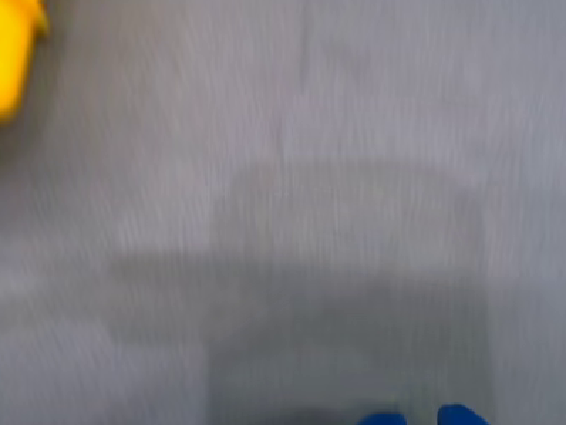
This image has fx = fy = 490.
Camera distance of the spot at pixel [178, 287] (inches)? 5.4 in.
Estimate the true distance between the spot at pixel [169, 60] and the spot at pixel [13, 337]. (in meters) 0.089 m.
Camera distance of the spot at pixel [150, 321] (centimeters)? 13.6 cm.
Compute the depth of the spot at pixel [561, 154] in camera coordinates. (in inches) 5.4 in.
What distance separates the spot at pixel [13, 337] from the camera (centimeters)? 13.8 cm.
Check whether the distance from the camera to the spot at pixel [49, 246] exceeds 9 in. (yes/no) No.
